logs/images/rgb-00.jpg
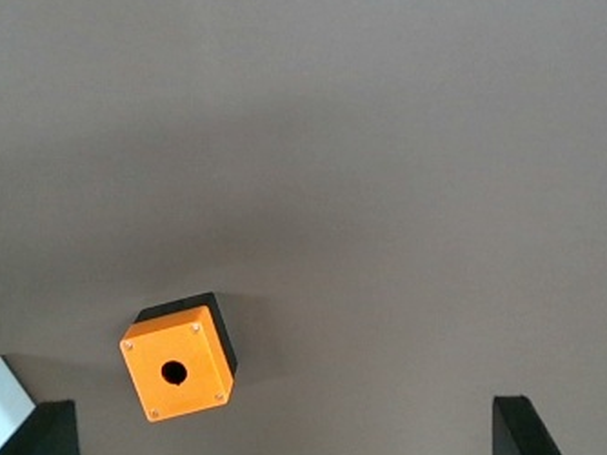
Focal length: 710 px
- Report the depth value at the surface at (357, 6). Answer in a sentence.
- The photo places the surface at (357, 6) at a depth of 56 cm.
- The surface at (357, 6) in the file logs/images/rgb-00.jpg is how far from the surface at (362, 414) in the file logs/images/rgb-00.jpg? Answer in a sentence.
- distance from the surface at (362, 414) in the file logs/images/rgb-00.jpg to the surface at (357, 6) in the file logs/images/rgb-00.jpg is roughly 37 cm
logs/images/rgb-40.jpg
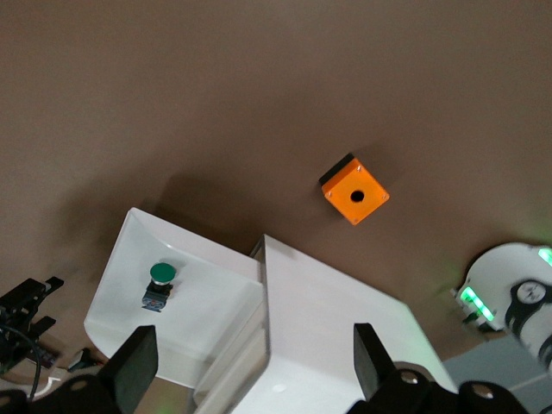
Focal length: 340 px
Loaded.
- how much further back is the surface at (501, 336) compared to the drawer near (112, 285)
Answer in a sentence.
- The depth of the surface at (501, 336) exceeds that of the drawer near (112, 285) by 15 cm.
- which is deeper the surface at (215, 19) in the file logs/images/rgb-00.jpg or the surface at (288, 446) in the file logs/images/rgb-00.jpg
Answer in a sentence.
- Checking the surface at (215, 19) in the file logs/images/rgb-00.jpg against the surface at (288, 446) in the file logs/images/rgb-00.jpg, the farther from the camera turns out to be the surface at (288, 446) in the file logs/images/rgb-00.jpg.
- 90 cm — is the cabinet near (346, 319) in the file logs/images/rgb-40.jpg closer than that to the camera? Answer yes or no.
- yes
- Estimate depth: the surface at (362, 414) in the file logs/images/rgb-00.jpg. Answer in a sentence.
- The depth of the surface at (362, 414) in the file logs/images/rgb-00.jpg is 68 cm.
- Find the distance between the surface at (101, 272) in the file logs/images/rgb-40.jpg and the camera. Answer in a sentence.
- The surface at (101, 272) in the file logs/images/rgb-40.jpg lies at roughly 65 cm from the camera.
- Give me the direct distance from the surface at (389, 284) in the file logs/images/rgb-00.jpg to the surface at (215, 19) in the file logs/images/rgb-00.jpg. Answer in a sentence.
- The 3D distance between the surface at (389, 284) in the file logs/images/rgb-00.jpg and the surface at (215, 19) in the file logs/images/rgb-00.jpg comes to 28 cm.
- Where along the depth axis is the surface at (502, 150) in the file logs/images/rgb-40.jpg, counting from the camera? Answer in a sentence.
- From the lens, the surface at (502, 150) in the file logs/images/rgb-40.jpg is about 56 cm away.
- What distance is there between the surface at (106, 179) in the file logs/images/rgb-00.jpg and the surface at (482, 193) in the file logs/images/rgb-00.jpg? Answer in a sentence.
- The straight-line distance between the surface at (106, 179) in the file logs/images/rgb-00.jpg and the surface at (482, 193) in the file logs/images/rgb-00.jpg is 33 cm.
